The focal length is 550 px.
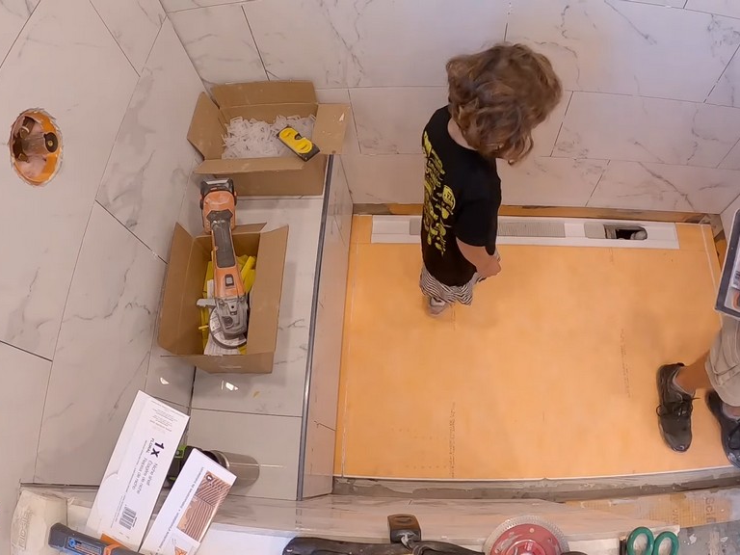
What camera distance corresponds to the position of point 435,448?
1777 mm

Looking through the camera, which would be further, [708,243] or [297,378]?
[708,243]

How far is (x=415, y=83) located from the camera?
1.50m

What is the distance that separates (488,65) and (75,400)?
3.34 ft

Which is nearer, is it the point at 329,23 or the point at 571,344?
the point at 329,23

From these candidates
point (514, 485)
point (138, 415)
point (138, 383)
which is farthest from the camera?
point (514, 485)

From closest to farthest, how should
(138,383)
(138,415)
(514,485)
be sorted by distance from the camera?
(138,415) < (138,383) < (514,485)

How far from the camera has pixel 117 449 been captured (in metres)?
0.93

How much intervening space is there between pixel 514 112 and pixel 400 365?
1.09 meters

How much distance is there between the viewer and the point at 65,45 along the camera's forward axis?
42.8 inches

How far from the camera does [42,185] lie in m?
1.04

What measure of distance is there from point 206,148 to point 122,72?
346mm

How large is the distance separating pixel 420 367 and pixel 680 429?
0.86 meters

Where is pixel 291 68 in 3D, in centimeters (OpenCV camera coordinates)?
(-21, -57, 152)

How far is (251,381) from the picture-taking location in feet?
4.89

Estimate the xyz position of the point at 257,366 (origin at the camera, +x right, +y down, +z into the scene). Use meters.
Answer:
(-0.27, 0.22, 1.36)

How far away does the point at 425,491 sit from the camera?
174 centimetres

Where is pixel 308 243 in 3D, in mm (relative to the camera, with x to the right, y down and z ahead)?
(-170, -96, 1575)

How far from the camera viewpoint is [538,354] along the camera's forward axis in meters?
1.86

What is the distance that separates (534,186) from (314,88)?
0.82m

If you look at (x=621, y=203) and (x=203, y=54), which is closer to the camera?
(x=203, y=54)

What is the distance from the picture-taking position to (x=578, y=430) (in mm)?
1774

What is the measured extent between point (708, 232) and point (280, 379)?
1644 millimetres
